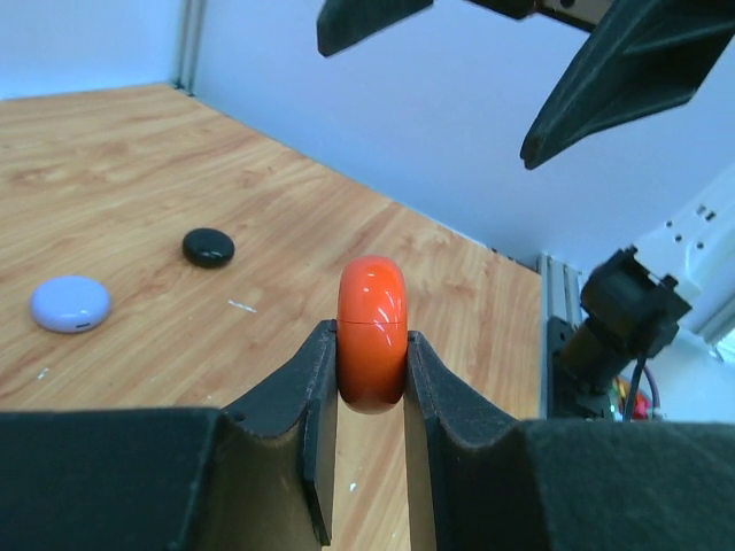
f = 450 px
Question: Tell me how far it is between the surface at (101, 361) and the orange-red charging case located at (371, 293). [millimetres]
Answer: 275

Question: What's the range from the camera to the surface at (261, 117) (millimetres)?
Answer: 833

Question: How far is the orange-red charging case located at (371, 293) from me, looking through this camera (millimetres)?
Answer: 124

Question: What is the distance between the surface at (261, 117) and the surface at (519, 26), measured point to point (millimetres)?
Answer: 467

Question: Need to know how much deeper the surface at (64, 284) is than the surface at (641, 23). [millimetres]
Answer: 217

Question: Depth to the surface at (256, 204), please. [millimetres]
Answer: 558

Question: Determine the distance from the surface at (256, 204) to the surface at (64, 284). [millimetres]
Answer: 262

